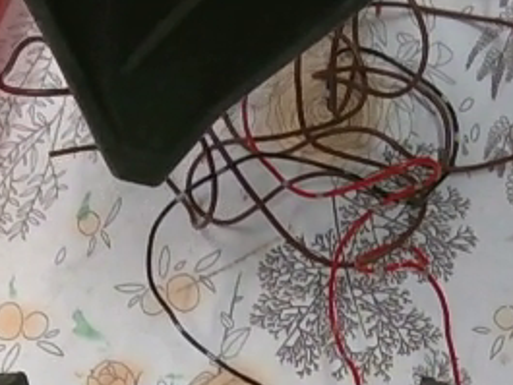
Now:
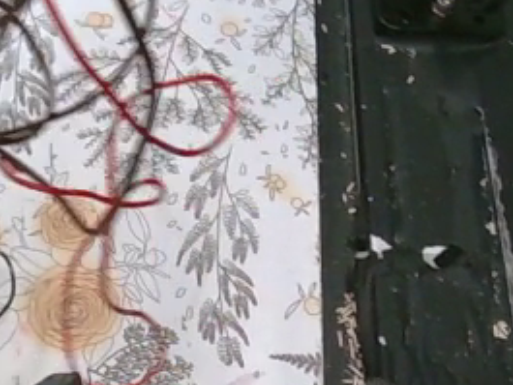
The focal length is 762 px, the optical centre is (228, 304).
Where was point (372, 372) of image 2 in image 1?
out of view
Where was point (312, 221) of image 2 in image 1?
out of view
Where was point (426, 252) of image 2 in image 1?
out of view
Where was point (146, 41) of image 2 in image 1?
out of view
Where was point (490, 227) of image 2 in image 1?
out of view
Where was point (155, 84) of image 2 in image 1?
out of view
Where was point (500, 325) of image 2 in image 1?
out of view
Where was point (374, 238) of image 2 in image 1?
out of view
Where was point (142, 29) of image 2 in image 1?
out of view
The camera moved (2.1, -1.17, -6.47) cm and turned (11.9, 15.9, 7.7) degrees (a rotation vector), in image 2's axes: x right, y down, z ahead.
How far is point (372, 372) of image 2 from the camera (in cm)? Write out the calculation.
Match in image 1: out of view, so can't triangulate
Estimated depth ~ 33.0 cm
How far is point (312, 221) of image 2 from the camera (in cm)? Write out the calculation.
Match in image 1: out of view, so can't triangulate
Estimated depth ~ 35.2 cm
